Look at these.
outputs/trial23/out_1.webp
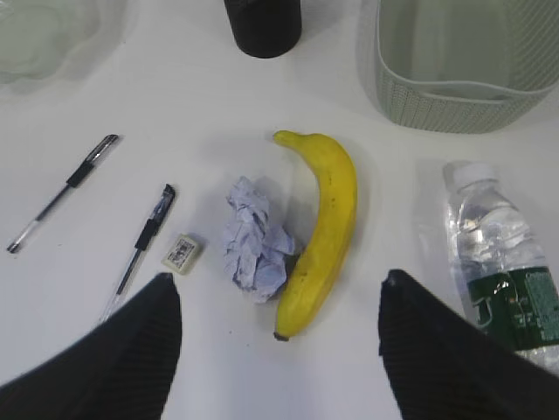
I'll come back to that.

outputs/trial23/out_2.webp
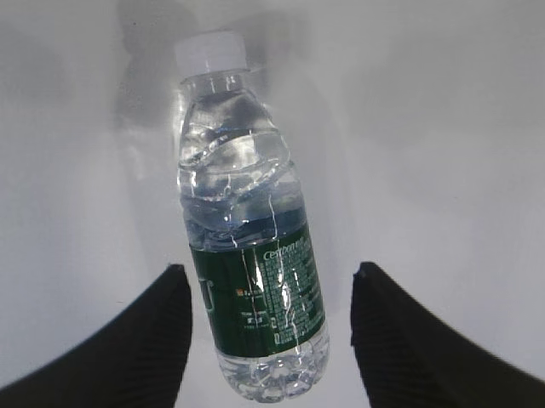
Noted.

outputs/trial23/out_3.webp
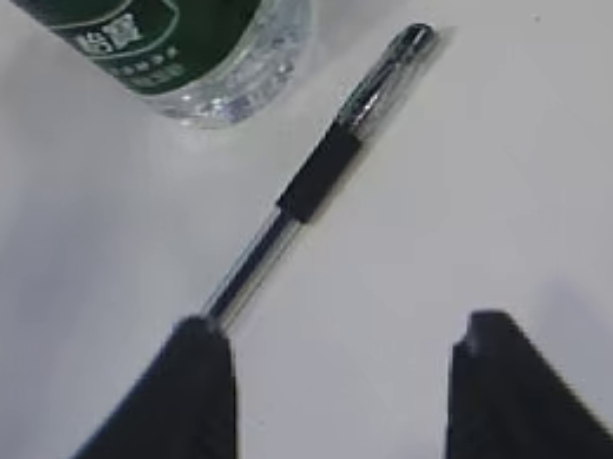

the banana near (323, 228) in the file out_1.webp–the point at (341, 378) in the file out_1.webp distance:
0.123 m
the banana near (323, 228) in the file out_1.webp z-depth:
0.363 m
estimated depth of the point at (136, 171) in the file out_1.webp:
0.447 m
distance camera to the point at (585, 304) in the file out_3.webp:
0.275 m
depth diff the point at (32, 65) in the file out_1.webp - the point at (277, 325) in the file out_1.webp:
0.165 m
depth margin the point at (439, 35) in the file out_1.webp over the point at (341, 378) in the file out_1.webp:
0.112 m
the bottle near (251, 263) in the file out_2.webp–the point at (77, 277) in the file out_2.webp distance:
0.106 m
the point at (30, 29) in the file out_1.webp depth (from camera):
0.540 m
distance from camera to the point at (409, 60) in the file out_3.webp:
0.335 m
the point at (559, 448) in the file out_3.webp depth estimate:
0.091 m
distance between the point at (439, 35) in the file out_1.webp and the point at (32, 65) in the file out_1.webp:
0.471 m
